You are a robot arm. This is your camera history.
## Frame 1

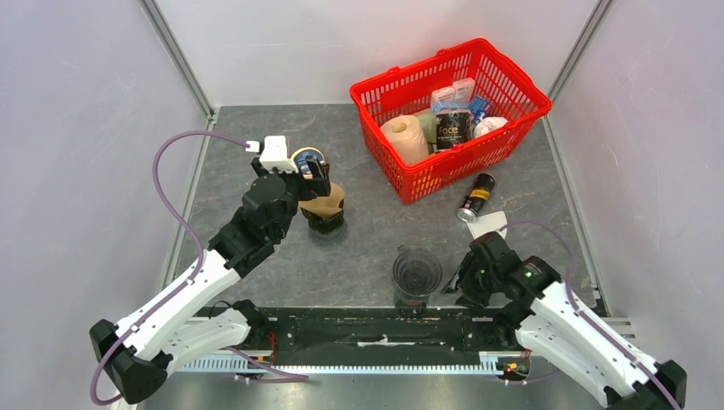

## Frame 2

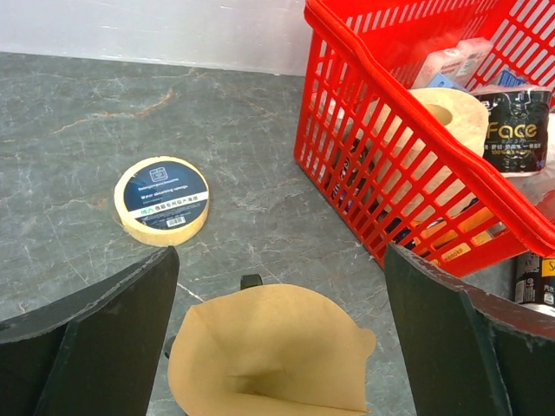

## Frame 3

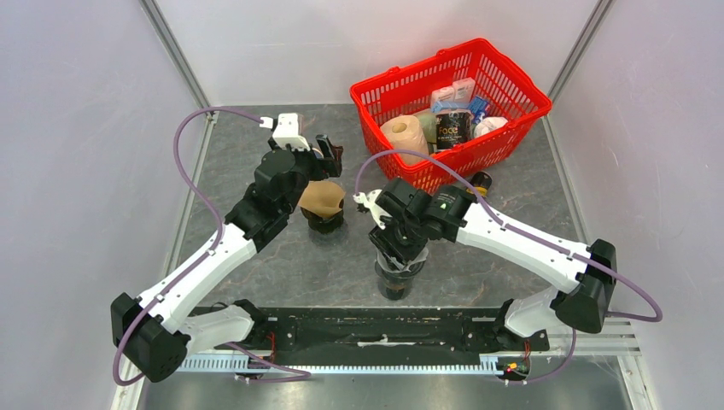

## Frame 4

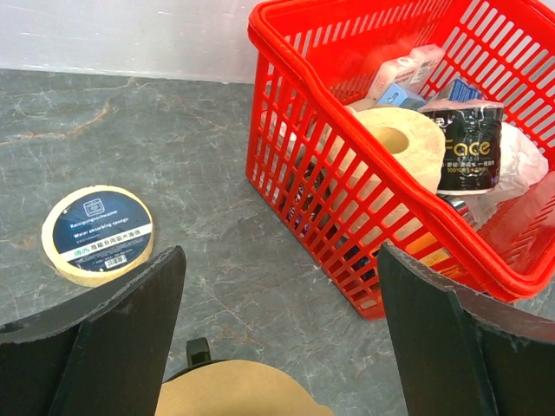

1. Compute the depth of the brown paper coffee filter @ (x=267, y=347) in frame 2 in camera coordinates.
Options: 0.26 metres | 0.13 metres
0.26 metres
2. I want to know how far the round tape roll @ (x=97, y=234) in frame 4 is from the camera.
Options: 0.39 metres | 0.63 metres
0.39 metres
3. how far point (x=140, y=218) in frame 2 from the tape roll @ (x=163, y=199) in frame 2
0.03 metres
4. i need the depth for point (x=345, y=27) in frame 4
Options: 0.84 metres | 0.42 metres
0.42 metres
